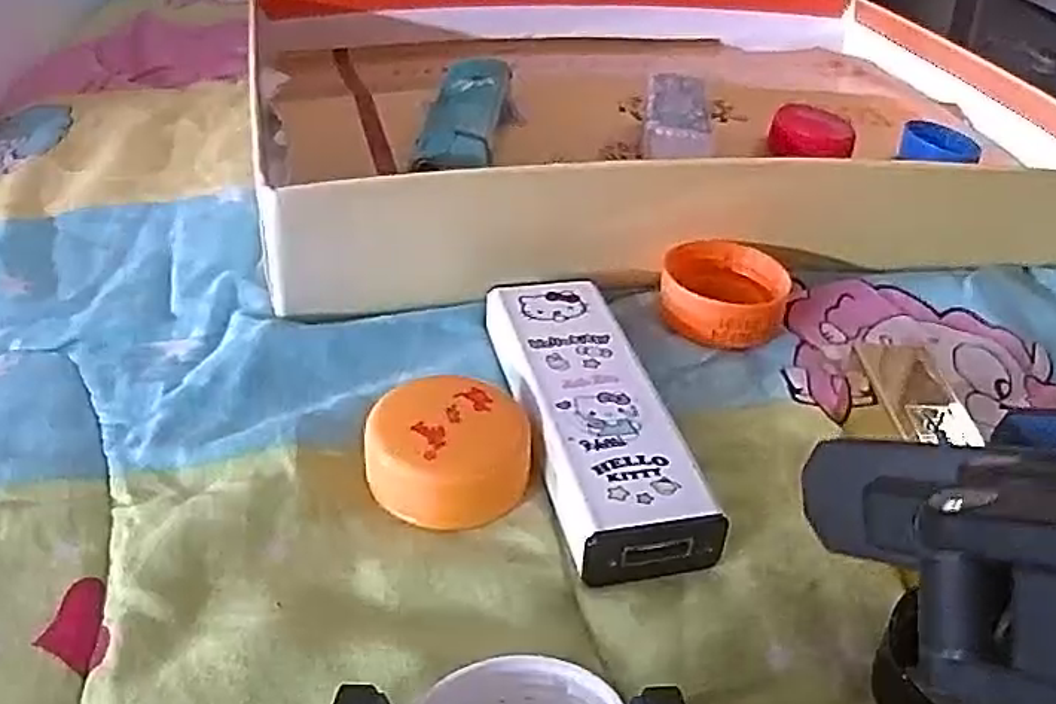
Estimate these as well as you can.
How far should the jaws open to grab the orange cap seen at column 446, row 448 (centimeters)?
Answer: 2.9 cm
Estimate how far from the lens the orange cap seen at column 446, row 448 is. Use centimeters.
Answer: 15.6 cm
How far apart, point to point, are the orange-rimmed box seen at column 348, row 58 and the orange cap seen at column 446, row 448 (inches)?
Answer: 10.8 in
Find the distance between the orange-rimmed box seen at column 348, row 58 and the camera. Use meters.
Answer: 0.359 m
